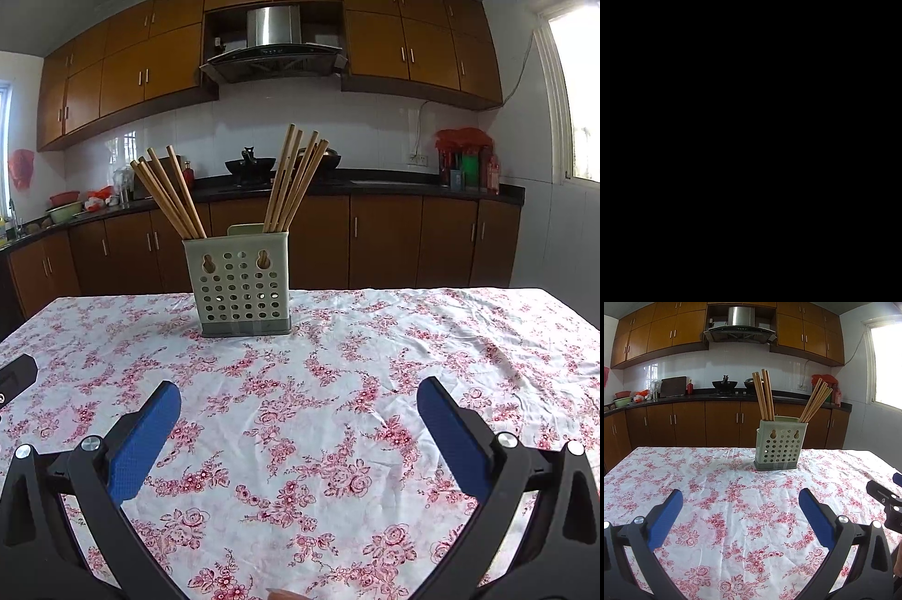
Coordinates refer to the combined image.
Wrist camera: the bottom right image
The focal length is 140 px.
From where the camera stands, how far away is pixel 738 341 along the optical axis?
1562 millimetres

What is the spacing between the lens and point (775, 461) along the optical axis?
1.301 ft

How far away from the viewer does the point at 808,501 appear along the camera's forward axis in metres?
0.10

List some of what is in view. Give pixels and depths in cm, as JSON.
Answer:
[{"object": "pale green utensil holder", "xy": [779, 445], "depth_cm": 37.8}, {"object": "flowered tablecloth", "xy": [719, 485], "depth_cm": 31.9}]

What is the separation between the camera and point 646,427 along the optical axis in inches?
53.52

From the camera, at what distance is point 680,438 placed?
1.49 m

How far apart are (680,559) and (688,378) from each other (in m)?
2.16

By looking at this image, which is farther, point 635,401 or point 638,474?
point 635,401

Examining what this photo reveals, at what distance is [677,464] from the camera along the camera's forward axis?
1.255 ft

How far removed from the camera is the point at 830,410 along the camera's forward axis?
1596mm

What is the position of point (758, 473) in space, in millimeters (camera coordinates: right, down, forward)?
(15, 61, 384)

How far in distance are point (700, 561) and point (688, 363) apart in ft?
7.36

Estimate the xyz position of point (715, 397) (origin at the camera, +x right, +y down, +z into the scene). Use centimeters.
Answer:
(-39.3, -57.3, 138.2)

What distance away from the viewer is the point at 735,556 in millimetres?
165

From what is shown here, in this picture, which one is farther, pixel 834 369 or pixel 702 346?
pixel 834 369

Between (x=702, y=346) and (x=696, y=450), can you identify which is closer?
(x=696, y=450)

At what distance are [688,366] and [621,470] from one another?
1952 mm

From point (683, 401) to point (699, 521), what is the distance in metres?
1.45
